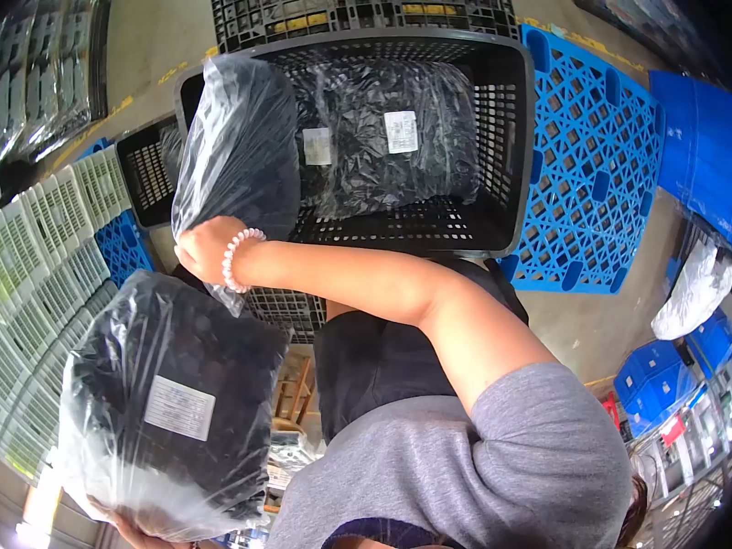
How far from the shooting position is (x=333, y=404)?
1.481ft

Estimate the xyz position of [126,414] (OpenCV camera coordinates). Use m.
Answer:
(-0.258, 0.152, 0.195)

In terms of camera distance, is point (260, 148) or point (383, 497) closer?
point (383, 497)

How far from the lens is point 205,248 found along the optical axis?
0.253m

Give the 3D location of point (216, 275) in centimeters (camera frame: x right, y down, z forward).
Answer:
(-15.1, 0.0, 25.9)

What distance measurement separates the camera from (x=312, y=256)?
0.907 feet

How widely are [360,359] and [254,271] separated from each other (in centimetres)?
27.6

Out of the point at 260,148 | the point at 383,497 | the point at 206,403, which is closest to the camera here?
the point at 383,497

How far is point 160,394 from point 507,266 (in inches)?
53.10

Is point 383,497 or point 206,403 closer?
point 383,497

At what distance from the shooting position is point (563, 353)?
1747 mm

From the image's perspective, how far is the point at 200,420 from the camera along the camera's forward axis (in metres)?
0.254

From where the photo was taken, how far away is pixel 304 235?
53.2 centimetres

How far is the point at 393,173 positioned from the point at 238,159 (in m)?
0.307

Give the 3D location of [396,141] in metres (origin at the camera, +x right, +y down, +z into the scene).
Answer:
(0.058, -0.243, 0.473)

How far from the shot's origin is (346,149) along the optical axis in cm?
49.6

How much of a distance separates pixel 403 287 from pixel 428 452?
0.154 m

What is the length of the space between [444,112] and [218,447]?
653 millimetres

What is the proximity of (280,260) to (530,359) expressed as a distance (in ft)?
0.805

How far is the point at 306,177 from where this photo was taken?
571mm

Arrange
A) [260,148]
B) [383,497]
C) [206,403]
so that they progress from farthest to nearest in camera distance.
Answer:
1. [260,148]
2. [206,403]
3. [383,497]

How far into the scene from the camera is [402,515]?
0.134 m
